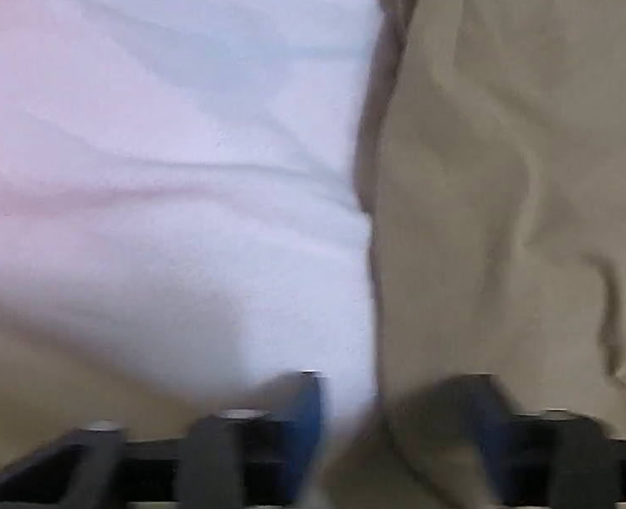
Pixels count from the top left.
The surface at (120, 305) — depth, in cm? 16.9 centimetres
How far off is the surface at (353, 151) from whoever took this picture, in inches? 8.3 inches
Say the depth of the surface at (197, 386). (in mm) 168 millimetres
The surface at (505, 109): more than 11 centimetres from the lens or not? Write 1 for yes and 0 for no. 1
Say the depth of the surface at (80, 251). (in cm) 17.0 centimetres
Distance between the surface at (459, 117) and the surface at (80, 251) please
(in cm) 13.5 centimetres
